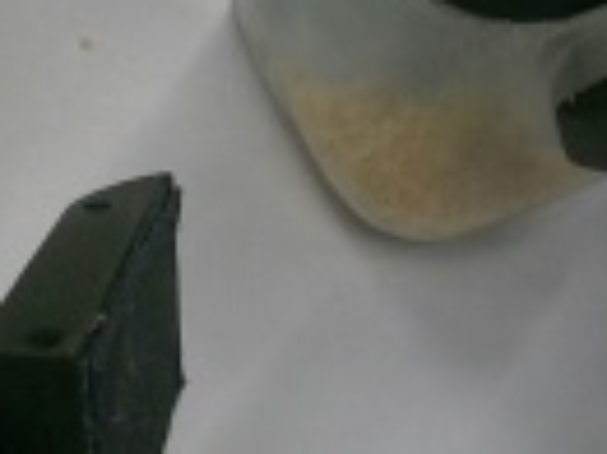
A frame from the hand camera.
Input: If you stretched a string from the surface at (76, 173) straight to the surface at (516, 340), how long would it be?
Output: About 86 millimetres.
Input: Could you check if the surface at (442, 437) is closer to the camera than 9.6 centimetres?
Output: no
